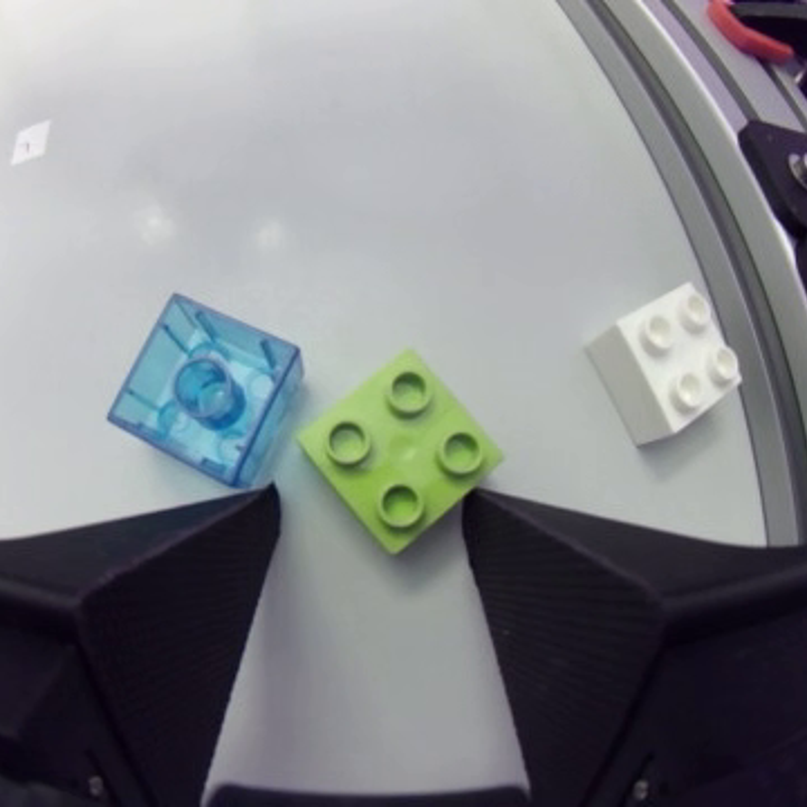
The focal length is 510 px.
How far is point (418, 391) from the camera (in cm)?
10.3
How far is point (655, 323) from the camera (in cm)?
11.2
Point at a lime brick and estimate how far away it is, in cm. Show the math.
Pixel: (402, 451)
Endpoints: (352, 392), (448, 510)
Apparent size = √((448 - 352)² + (510 - 392)²) = 152 px
True size ≈ 3.1 cm
Depth = focal length × true size / apparent size = 510 × 3.1 / 152 = 10.4 cm
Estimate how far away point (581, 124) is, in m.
0.157
